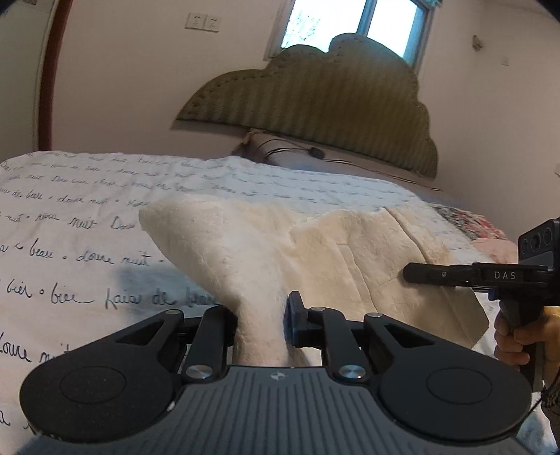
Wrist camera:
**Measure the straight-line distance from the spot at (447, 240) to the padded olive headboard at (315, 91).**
43.7in

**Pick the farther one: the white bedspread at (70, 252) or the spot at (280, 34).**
The spot at (280, 34)

